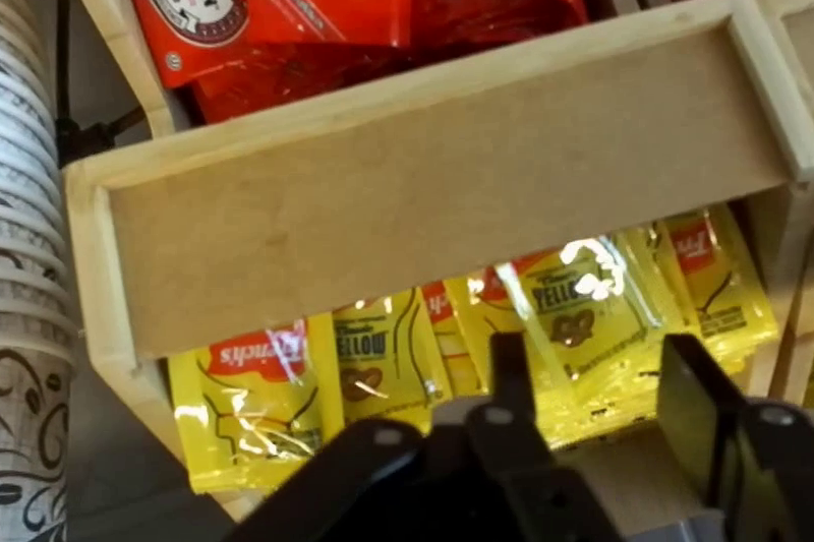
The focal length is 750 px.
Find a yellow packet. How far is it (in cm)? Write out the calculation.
Location: (255, 385)
Edges: (179, 429), (338, 392)
Size in pixels = √((338 - 179)² + (429 - 392)²) = 163 px
Actual size ≈ 3.8 cm
Depth = focal length × actual size / size in pixels = 750 × 3.8 / 163 = 17.5 cm
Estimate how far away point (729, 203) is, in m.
0.198
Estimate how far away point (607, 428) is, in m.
0.260
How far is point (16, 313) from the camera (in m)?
0.210
